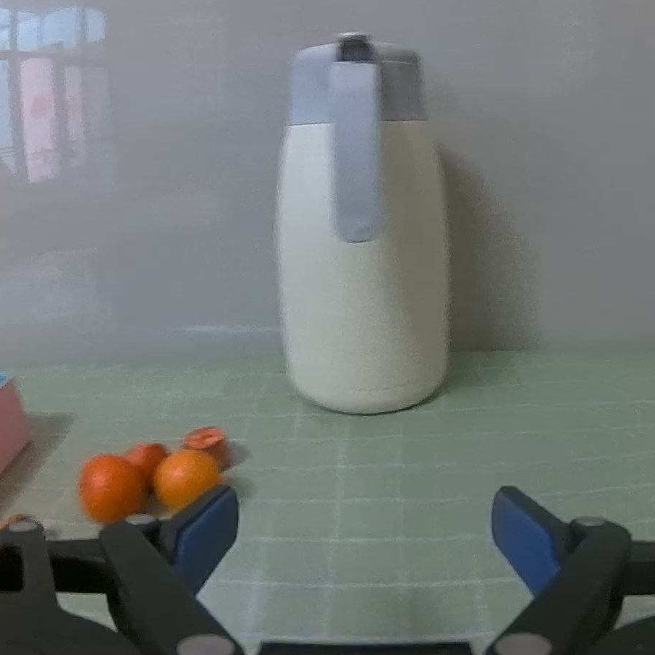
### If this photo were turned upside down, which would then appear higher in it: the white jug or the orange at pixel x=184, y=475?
The orange.

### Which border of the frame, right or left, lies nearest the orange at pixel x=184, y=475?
Left.

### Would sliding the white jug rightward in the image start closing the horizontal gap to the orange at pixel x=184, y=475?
No.

